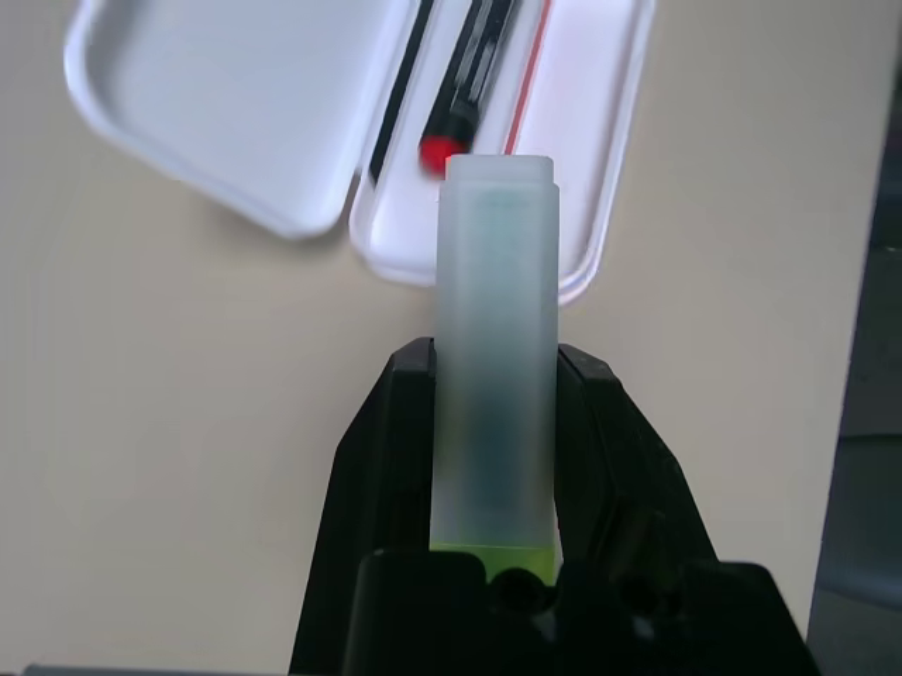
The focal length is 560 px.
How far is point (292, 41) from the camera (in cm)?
18.3
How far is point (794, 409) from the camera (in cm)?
16.2
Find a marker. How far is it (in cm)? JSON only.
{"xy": [471, 73], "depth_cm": 20.0}
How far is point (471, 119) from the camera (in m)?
0.20
